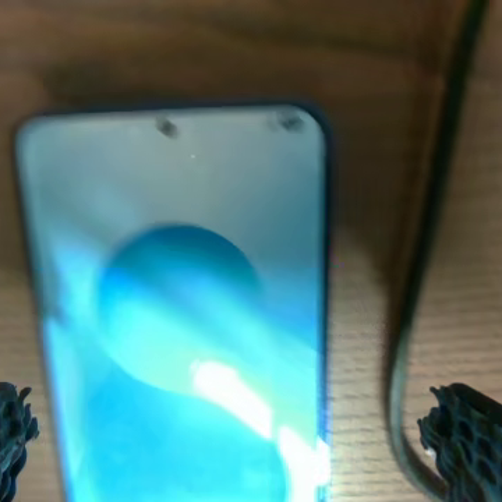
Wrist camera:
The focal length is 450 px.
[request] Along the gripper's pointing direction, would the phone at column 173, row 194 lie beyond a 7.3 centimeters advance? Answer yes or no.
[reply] No.
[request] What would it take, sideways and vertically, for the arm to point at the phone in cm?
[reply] 1.2 centimeters to the left / 3.7 centimeters up.
